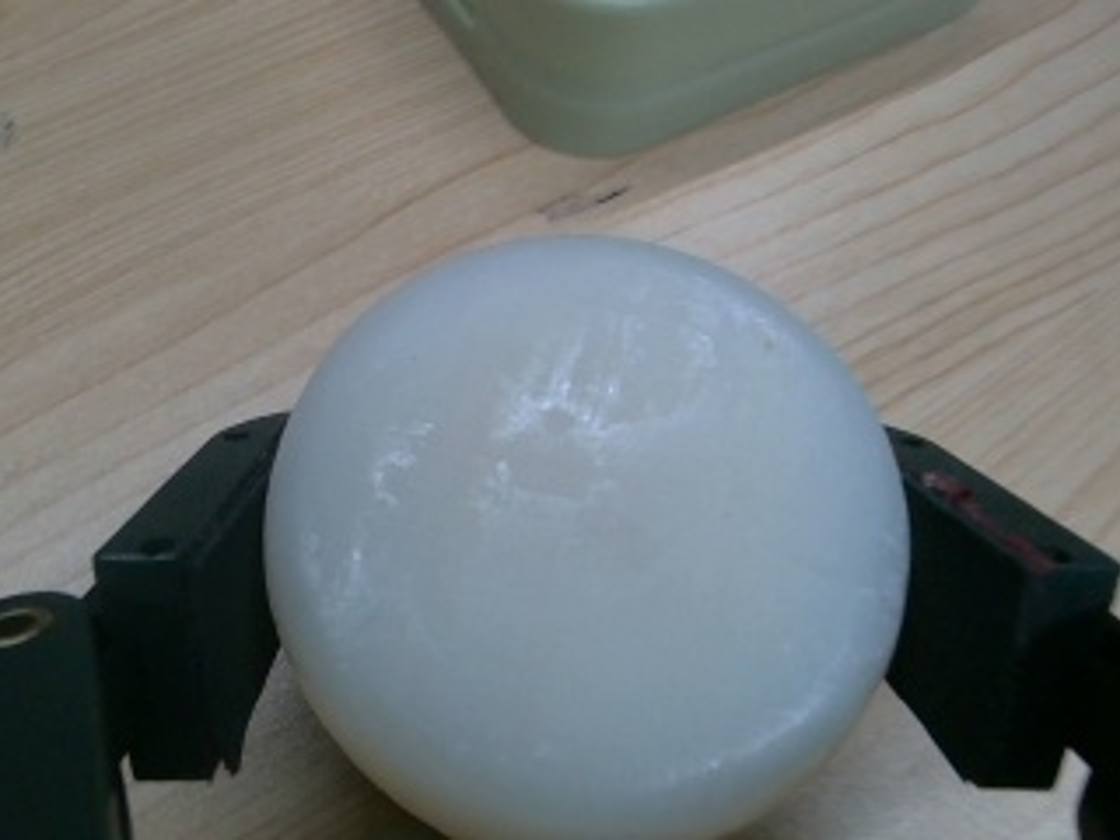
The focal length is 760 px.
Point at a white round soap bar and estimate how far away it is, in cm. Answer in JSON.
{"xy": [586, 533], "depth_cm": 6.9}
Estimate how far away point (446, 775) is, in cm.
6.4
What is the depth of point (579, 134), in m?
0.146
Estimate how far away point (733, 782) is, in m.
0.063
